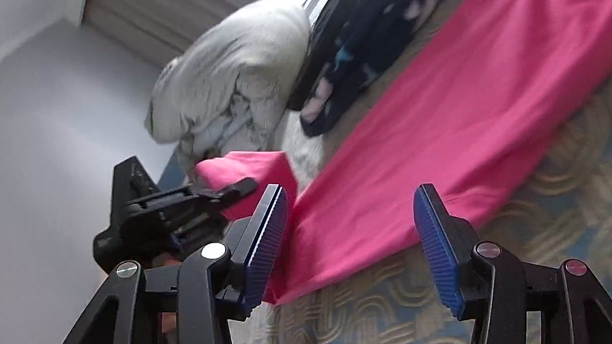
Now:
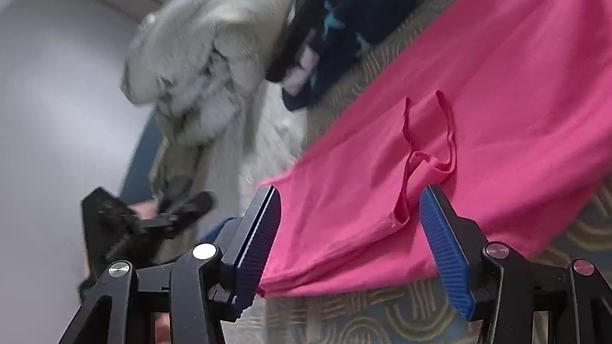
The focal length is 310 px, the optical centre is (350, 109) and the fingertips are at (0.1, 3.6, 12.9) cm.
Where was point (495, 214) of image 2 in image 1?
[465, 174]
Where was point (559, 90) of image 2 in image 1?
[515, 77]
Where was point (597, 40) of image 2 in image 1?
[541, 34]
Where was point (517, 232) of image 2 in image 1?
[483, 183]
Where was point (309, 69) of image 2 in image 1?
[324, 98]
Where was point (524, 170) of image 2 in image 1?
[488, 140]
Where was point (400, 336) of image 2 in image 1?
[401, 306]
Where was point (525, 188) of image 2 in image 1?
[487, 150]
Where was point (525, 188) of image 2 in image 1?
[488, 150]
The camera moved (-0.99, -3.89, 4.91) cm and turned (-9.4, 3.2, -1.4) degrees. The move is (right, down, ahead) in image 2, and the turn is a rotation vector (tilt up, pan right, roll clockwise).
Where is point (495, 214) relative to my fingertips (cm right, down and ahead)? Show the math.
Match in image 1: (465, 174)
Lens distortion: too large to triangulate
Depth by eye ≈ 13.1 cm
Right of the camera ≈ 7.0 cm
Down from the camera ≈ 5.1 cm
Offset = (right, down, depth) − fingertips = (7.0, 5.1, 13.1) − (0.1, 3.6, 12.9) = (6.9, 1.5, 0.2) cm
Between the fingers? no
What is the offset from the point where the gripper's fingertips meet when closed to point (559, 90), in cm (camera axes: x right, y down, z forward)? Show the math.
Match in image 1: (515, 77)
Lens distortion: too large to triangulate
Depth by eye ≈ 13.6 cm
Right of the camera ≈ 11.1 cm
Down from the camera ≈ -1.0 cm
Offset = (right, down, depth) − fingertips = (11.1, -1.0, 13.6) − (0.1, 3.6, 12.9) = (11.0, -4.6, 0.7) cm
Between the fingers? no
